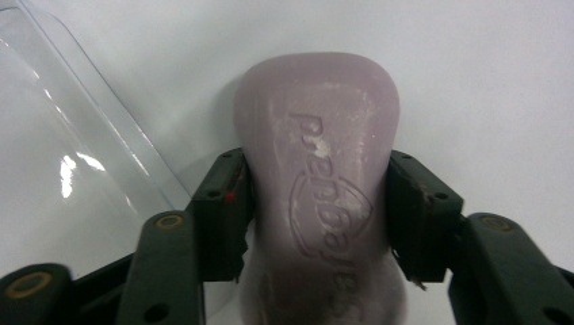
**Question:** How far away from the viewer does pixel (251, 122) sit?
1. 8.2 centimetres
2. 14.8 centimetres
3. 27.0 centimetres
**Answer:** 1. 8.2 centimetres

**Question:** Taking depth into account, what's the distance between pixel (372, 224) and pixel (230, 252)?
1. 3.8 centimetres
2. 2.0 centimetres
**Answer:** 1. 3.8 centimetres

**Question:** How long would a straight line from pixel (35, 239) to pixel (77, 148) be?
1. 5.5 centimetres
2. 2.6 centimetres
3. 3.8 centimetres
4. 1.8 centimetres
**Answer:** 3. 3.8 centimetres

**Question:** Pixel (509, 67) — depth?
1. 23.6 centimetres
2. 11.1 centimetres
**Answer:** 2. 11.1 centimetres

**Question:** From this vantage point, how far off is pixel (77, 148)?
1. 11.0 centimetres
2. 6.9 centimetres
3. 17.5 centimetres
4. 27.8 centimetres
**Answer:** 1. 11.0 centimetres

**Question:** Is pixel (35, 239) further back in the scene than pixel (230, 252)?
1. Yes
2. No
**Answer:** 1. Yes

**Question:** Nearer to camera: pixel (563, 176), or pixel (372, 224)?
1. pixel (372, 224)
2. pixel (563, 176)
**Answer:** 1. pixel (372, 224)

